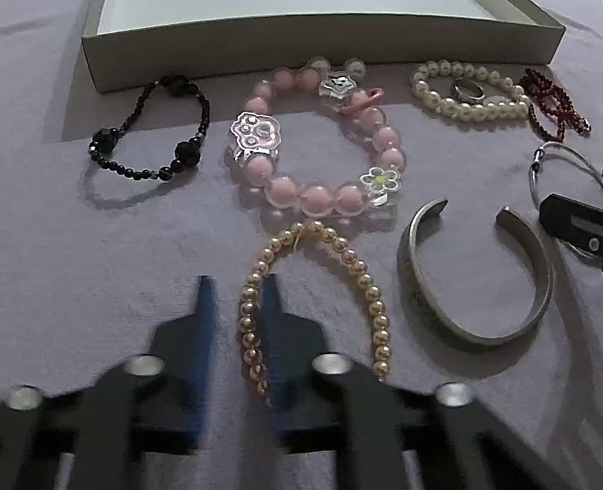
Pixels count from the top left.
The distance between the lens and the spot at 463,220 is 0.16 metres.
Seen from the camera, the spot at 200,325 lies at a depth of 0.09 metres.
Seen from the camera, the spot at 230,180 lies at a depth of 0.15 metres.
